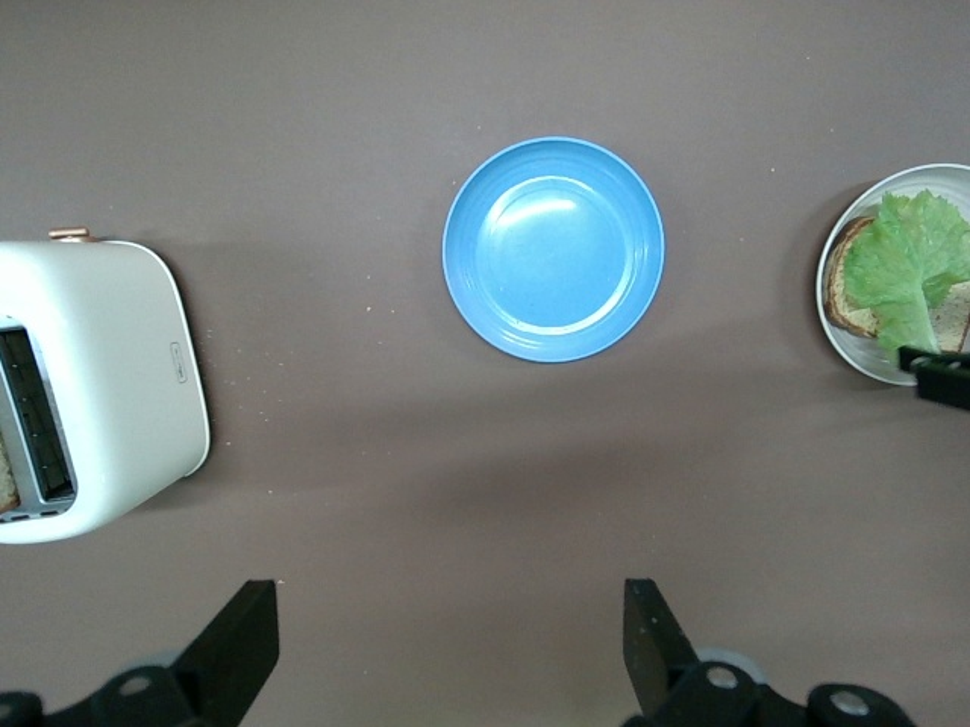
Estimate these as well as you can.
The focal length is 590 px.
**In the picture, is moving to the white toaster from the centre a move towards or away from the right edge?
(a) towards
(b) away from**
b

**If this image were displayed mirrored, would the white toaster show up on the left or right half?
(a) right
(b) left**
a

